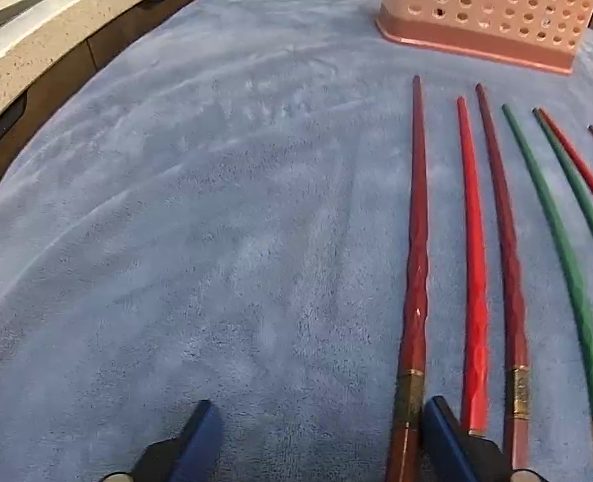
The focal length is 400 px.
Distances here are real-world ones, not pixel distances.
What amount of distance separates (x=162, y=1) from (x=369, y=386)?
1.609 feet

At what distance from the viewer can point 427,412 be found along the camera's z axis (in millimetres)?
107

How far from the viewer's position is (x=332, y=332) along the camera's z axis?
0.445 ft

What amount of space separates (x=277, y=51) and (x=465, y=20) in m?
0.15

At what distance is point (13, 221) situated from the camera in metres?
0.17

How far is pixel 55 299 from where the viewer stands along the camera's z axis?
0.15 metres

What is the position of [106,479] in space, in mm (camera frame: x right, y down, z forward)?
(-44, 51, 69)

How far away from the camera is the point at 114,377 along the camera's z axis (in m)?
0.13

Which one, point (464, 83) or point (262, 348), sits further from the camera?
point (464, 83)

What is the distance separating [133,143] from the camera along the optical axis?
0.677 feet

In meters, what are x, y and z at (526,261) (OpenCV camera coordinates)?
(0.101, 0.006, 0.153)

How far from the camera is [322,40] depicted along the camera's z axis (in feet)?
0.93

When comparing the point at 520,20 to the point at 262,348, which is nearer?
the point at 262,348

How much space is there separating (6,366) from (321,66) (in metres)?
0.25

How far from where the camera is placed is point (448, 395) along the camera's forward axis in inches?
4.71

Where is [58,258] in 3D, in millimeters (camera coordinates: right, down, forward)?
(-109, 4, 158)

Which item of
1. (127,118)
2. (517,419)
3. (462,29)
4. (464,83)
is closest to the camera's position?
(517,419)

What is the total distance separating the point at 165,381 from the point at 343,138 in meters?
0.14

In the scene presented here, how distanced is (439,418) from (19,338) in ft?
0.54

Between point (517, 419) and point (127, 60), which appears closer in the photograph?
point (517, 419)

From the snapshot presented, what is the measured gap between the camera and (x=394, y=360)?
0.13 m

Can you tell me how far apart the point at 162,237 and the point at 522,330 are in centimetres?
15.0

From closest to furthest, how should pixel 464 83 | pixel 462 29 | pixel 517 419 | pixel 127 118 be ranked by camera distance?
pixel 517 419 < pixel 127 118 < pixel 464 83 < pixel 462 29
